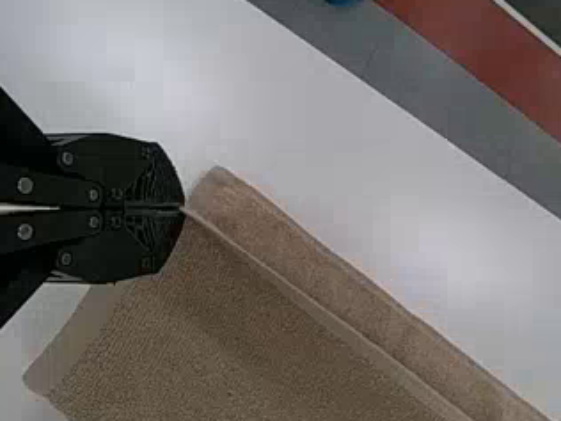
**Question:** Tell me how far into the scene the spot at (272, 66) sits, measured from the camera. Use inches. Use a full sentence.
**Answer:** The distance between the lens and the spot at (272, 66) is 14.4 in.

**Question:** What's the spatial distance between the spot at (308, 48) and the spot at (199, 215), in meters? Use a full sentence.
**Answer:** The straight-line distance between the spot at (308, 48) and the spot at (199, 215) is 0.218 m.

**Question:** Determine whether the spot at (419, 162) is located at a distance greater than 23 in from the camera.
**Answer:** No.

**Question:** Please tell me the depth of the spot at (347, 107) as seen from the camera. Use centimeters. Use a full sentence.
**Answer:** The spot at (347, 107) lies at roughly 38.1 cm from the camera.

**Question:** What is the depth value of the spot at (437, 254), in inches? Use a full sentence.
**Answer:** Looking through the camera, the spot at (437, 254) is about 13.9 in away.

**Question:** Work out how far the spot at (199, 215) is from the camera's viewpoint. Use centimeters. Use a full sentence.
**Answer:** The z-distance from the camera to the spot at (199, 215) is 28.4 cm.

